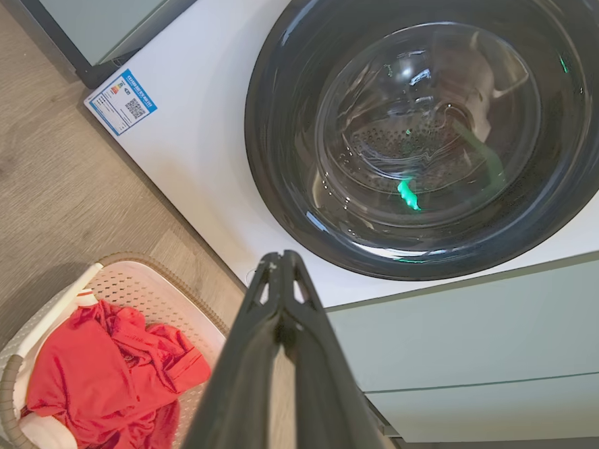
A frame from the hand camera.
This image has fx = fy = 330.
Quick one: pixel (180, 411) or pixel (585, 303), which is farther out from the camera? -> Pixel (585, 303).
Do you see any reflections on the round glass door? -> Yes, the shiny glass shows several reflections, including a bright green one.
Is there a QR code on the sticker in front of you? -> Yes, the blue and white sticker has a QR code on it.
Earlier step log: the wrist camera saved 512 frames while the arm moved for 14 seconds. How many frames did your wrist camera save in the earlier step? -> The wrist camera saved 512 frames.
camera to the laundry basket at pixel (130, 284) distance pls
Answer in cm. -> 43.9cm.
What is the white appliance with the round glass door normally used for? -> It is normally used for washing clothes.
